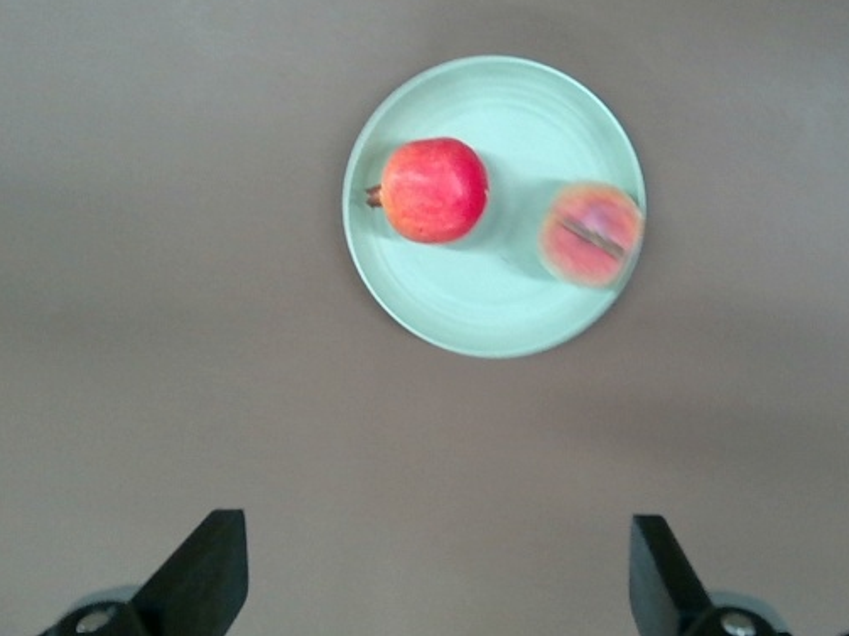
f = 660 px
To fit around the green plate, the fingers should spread 0.233 m.
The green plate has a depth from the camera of 0.525 m.
